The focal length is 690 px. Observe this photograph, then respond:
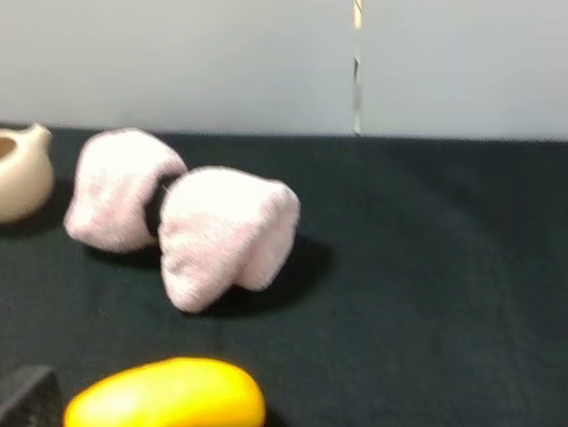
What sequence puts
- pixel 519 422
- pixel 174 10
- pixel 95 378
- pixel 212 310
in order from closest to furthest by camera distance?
pixel 519 422
pixel 95 378
pixel 212 310
pixel 174 10

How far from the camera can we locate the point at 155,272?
576 millimetres

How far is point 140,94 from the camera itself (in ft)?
2.366

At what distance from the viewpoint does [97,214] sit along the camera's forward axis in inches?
22.31

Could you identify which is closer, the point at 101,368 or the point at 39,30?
the point at 101,368

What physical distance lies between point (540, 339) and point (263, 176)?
297 mm

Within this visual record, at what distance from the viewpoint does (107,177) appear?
56.4 cm

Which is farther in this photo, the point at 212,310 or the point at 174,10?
the point at 174,10

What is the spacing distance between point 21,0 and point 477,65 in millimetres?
431

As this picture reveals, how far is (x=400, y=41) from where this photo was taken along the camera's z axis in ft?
2.144

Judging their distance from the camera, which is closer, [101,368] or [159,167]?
[101,368]

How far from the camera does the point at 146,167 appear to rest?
21.97 inches

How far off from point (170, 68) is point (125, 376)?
35.6 cm

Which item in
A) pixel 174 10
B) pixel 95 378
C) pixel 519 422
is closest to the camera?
pixel 519 422

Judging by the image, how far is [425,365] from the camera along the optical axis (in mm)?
489

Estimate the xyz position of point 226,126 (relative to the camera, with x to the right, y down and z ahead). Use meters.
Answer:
(-0.060, -0.090, 0.733)

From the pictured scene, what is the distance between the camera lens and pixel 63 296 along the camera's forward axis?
22.07 inches

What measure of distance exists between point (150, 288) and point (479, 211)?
292 millimetres

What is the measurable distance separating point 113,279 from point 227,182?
127mm

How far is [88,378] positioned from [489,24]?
1.495ft

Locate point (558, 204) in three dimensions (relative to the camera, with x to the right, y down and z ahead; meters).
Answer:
(0.244, -0.008, 0.616)

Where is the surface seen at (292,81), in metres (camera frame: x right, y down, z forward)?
(0.008, -0.130, 0.692)

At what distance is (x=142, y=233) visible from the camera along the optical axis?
570mm
